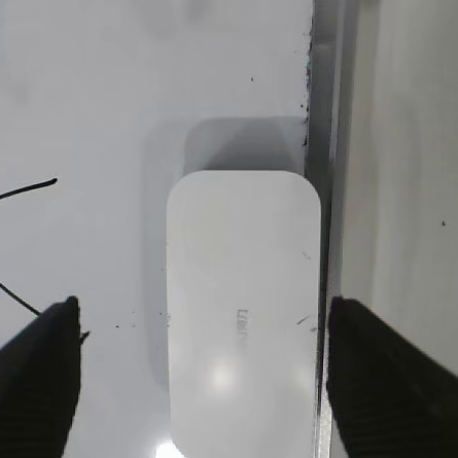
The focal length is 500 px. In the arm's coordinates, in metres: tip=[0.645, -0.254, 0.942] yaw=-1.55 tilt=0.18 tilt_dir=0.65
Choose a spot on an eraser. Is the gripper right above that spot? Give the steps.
Eraser: pixel (243, 319)
Spot straight below the gripper: (219, 235)
Error right in the image ≈ 0.010 m
Error up in the image ≈ -0.034 m
Image right, in the arm's axes = (cos(yaw), sin(yaw)) = (cos(-1.55), sin(-1.55)) = (0.021, -1.000)
Image up, in the arm's axes = (-sin(yaw), cos(yaw)) = (1.000, 0.021)
Move = error right · image right + error up · image up = 0.010 · (0.021, -1.000) + (-0.034) · (1.000, 0.021) = (-0.034, -0.011) m
Target = tip + move = (0.645, -0.254) + (-0.034, -0.011) = (0.611, -0.265) m
Length of the move = √((-0.034)² + (-0.011)²) = 0.036 m
Lined up (within 0.02 m)? 0.036 ≥ 0.02, so no
